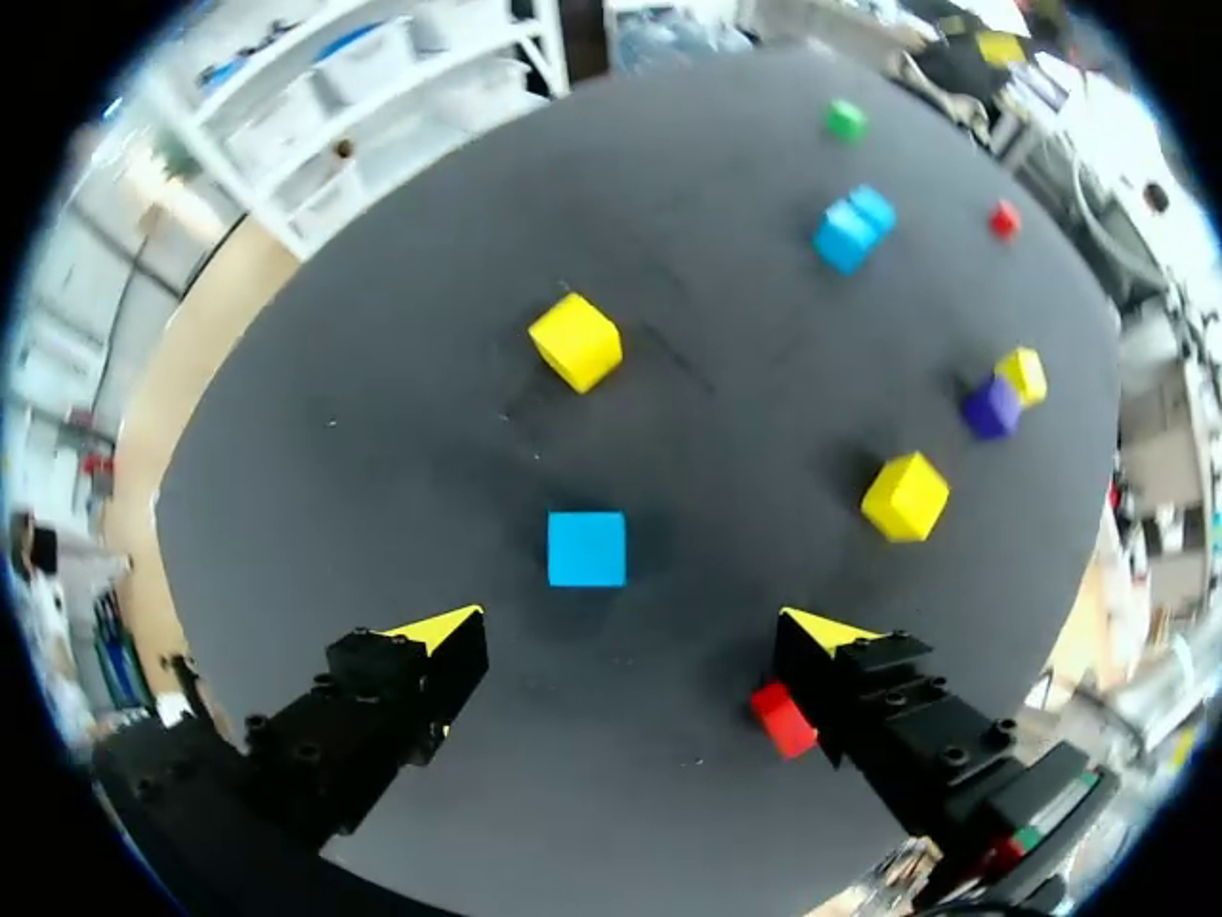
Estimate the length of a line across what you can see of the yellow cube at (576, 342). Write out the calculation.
Physical span ≈ 3.4 cm
Opposite edges: (552, 367), (603, 315)
Apparent span = sqrt((603 - 552)^2 + (367 - 315)^2) = 73 px
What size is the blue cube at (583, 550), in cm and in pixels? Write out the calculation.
Physical span ≈ 3.0 cm
Opposite edges: (548, 550), (625, 550)
Apparent span = 625 - 548 = 77 px
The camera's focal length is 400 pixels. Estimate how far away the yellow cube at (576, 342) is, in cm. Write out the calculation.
Depth = focal length * physical span / apparent span = 400 * 3.4 / 73 = 18.6 cm
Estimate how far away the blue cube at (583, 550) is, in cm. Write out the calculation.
Depth = focal length * physical span / apparent span = 400 * 3.0 / 77 = 15.6 cm
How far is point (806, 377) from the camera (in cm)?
19.8
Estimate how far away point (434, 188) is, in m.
0.24
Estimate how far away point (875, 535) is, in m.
0.18
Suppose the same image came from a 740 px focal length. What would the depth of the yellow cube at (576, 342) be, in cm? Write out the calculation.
Depth = focal length * physical span / apparent span = 740 * 3.4 / 73 = 34.5 cm
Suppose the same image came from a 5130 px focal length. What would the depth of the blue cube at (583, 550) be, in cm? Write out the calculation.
Depth = focal length * physical span / apparent span = 5130 * 3.0 / 77 = 199.9 cm
